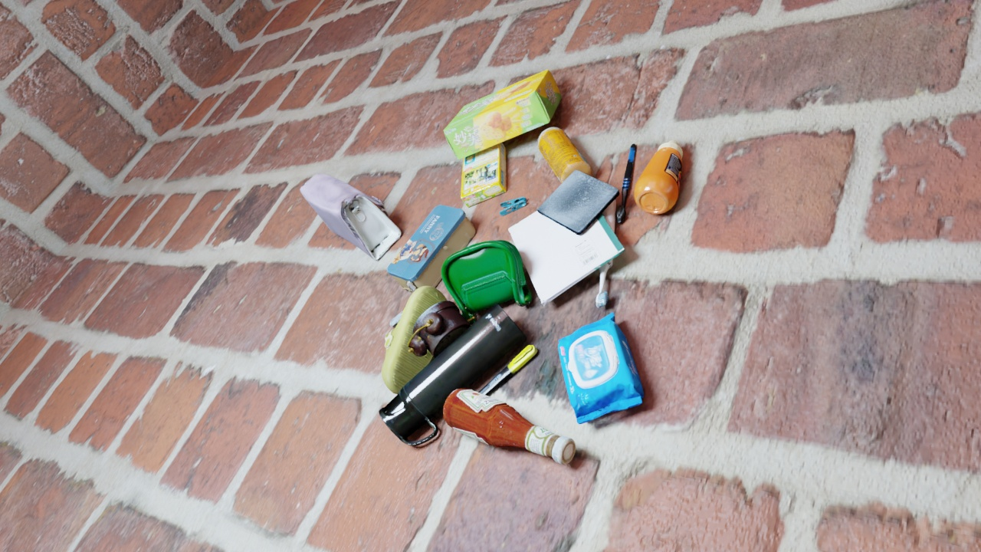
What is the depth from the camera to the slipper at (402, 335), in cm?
114.9
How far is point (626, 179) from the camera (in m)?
1.165
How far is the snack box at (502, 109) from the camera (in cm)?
140.9
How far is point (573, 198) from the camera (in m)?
1.135
